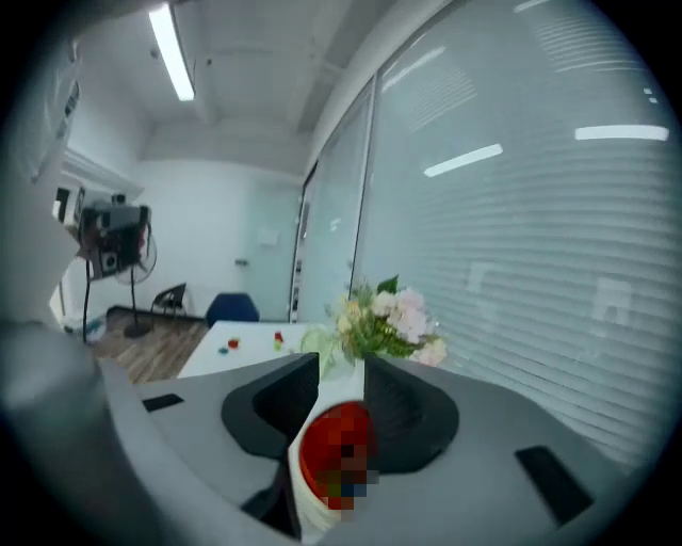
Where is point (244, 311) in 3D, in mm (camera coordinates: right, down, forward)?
(-823, 317, 1215)

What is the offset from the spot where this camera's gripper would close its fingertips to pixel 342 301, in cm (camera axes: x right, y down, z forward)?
(0.7, 0.9, 25.6)

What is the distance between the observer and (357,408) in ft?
0.657

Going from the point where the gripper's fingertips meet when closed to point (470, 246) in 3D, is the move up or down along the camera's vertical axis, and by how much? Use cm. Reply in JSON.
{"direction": "up", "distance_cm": 11.1}

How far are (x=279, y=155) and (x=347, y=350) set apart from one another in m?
3.045

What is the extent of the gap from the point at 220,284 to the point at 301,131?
2917 mm

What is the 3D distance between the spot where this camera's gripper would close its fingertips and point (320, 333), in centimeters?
47.8

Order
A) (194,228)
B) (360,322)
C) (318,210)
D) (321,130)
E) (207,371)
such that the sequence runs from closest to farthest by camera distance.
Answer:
1. (360,322)
2. (207,371)
3. (318,210)
4. (321,130)
5. (194,228)

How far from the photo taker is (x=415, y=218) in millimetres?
430

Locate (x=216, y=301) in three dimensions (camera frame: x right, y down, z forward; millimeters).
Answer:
(-1053, 227, 1141)

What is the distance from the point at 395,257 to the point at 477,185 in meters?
0.299

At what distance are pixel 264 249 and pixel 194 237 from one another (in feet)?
3.694

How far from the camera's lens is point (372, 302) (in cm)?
28.2

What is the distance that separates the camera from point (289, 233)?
7.926ft

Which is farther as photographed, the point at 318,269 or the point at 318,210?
the point at 318,210

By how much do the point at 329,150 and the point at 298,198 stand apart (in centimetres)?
126.3

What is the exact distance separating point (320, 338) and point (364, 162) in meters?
0.775

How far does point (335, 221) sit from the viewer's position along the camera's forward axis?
3.145 ft

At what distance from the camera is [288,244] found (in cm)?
242.9

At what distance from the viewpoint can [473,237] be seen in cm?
27.9

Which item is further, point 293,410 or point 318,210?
point 318,210

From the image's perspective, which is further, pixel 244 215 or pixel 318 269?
pixel 244 215

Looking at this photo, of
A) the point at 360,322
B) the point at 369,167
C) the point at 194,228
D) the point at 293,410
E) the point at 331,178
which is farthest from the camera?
the point at 194,228

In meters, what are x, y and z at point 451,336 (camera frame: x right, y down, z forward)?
(0.244, 0.140, 0.308)

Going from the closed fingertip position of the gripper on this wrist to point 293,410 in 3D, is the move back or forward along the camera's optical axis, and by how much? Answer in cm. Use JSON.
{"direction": "back", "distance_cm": 3.0}

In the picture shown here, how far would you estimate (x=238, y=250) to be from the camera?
2150mm

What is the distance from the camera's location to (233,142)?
190.8cm
